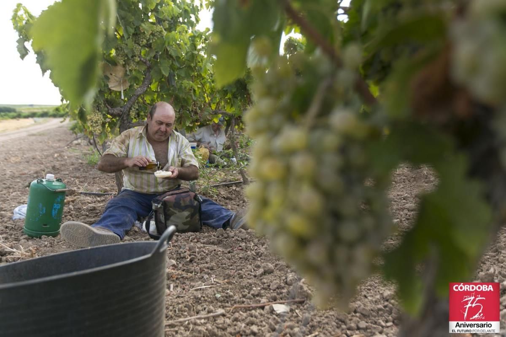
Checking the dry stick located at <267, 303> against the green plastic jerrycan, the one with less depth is the dry stick.
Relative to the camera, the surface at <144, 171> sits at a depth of three hundred sixty-nine centimetres.
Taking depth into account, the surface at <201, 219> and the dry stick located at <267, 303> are one hundred eight centimetres apart.
